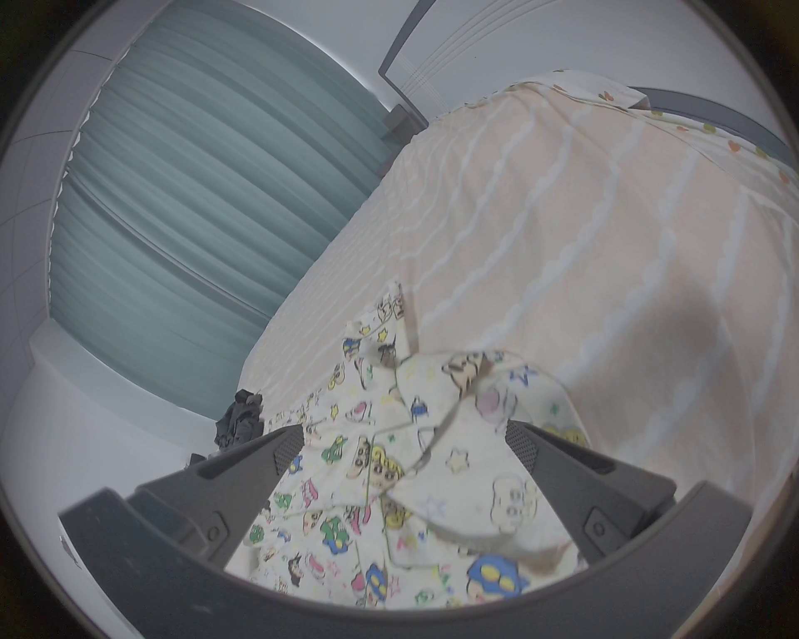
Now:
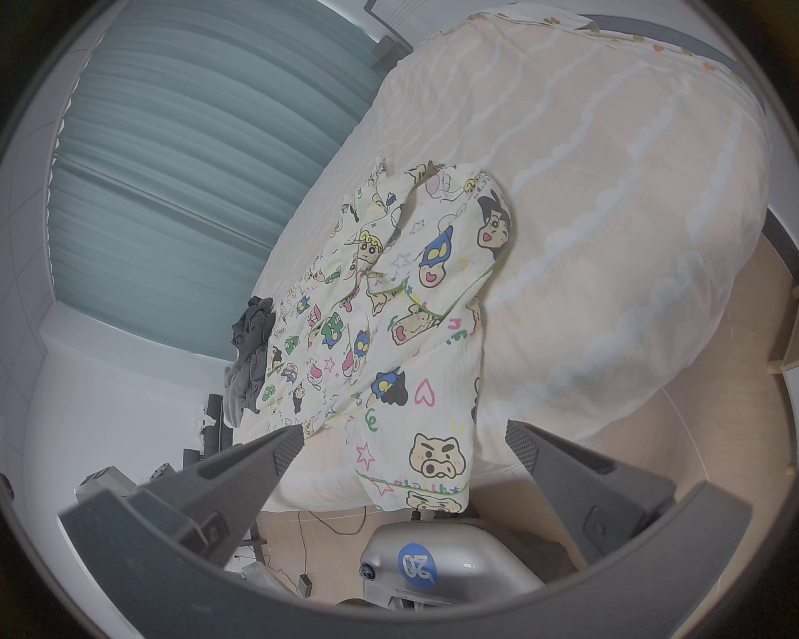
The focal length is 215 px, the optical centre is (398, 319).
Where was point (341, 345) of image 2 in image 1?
[348, 560]
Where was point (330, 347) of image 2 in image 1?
[333, 552]
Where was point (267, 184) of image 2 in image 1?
[268, 251]
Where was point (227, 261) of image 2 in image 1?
[222, 323]
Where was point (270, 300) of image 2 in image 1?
[259, 397]
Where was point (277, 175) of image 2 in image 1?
[279, 242]
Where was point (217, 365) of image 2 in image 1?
[203, 424]
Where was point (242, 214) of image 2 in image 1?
[241, 278]
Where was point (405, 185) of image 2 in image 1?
[442, 393]
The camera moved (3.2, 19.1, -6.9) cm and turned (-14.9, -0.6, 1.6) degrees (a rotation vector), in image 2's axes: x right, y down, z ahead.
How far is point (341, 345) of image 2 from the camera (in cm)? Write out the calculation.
Same point in image 1: (348, 560)
Lens distortion: too large to triangulate
Depth by eye ≈ 29.3 cm
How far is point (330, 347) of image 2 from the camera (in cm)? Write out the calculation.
Same point in image 1: (333, 552)
Lens distortion: too large to triangulate
Depth by eye ≈ 31.2 cm
